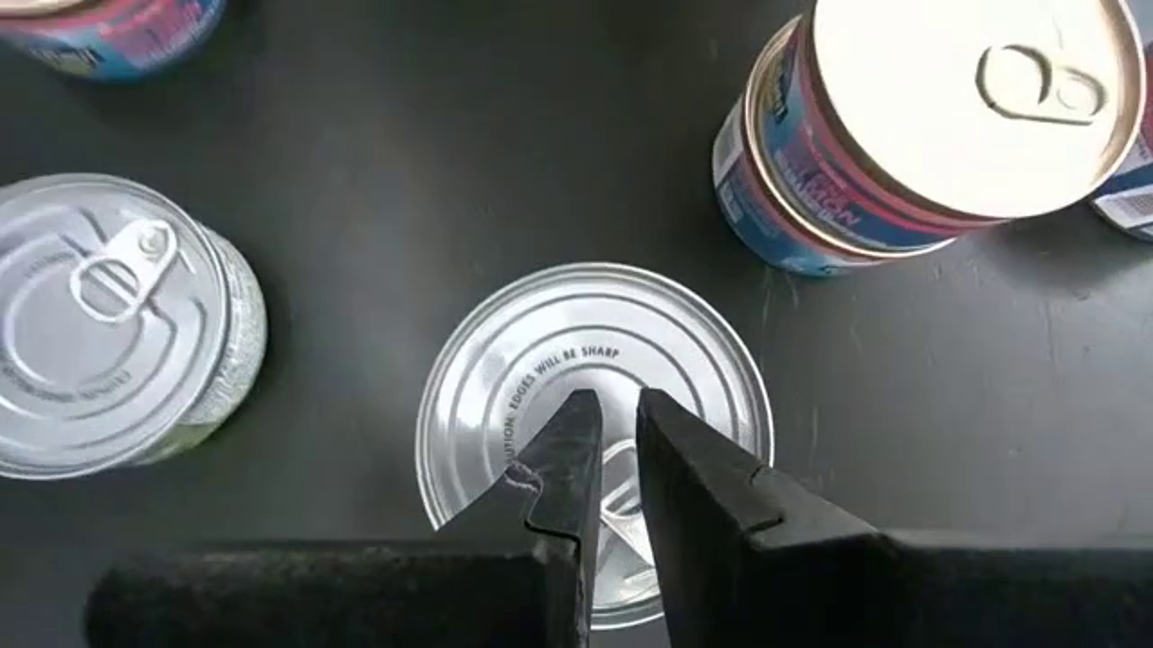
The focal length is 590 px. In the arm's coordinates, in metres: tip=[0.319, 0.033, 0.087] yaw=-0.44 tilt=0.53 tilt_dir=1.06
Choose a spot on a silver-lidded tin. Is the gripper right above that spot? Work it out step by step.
Silver-lidded tin: at (599, 326)
Going straight down, the gripper lands at: (594, 419)
Error right in the image ≈ -0.003 m
Error up in the image ≈ 0.023 m
Image right, in the arm's axes = (cos(yaw), sin(yaw)) = (cos(-0.44), sin(-0.44)) = (0.905, -0.426)
Image up, in the arm's axes = (-sin(yaw), cos(yaw)) = (0.426, 0.905)
Move = error right * image right + error up * image up = -0.003 * (0.905, -0.426) + 0.023 * (0.426, 0.905) = (0.007, 0.022) m
New position = tip + move = (0.319, 0.033) + (0.007, 0.022) = (0.326, 0.055) m
Distance to move = sqrt(0.007^2 + 0.022^2) = 0.023 m
Lined up (within 0.02 m)? 0.023 >= 0.02, so no
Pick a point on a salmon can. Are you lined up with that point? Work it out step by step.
Salmon can: at (950, 126)
Going straight down, the gripper lands at: (594, 419)
Error right in the image ≈ 0.086 m
Error up in the image ≈ 0.074 m
Image right, in the arm's axes = (cos(yaw), sin(yaw)) = (cos(-0.44), sin(-0.44)) = (0.905, -0.426)
Image up, in the arm's axes = (-sin(yaw), cos(yaw)) = (0.426, 0.905)
Move = error right * image right + error up * image up = 0.086 * (0.905, -0.426) + 0.074 * (0.426, 0.905) = (0.109, 0.030) m
New position = tip + move = (0.319, 0.033) + (0.109, 0.030) = (0.428, 0.063) m
Distance to move = sqrt(0.109^2 + 0.030^2) = 0.113 m
Lined up (within 0.02 m)? 0.113 >= 0.02, so no
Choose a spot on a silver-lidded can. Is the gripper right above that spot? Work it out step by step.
Silver-lidded can: at (134, 324)
Going straight down, the gripper lands at: (594, 419)
Error right in the image ≈ -0.137 m
Error up in the image ≈ 0.026 m
Image right, in the arm's axes = (cos(yaw), sin(yaw)) = (cos(-0.44), sin(-0.44)) = (0.905, -0.426)
Image up, in the arm's axes = (-sin(yaw), cos(yaw)) = (0.426, 0.905)
Move = error right * image right + error up * image up = -0.137 * (0.905, -0.426) + 0.026 * (0.426, 0.905) = (-0.113, 0.082) m
New position = tip + move = (0.319, 0.033) + (-0.113, 0.082) = (0.206, 0.115) m
Distance to move = sqrt((-0.113)^2 + 0.082^2) = 0.140 m
Lined up (within 0.02 m)? 0.140 >= 0.02, so no
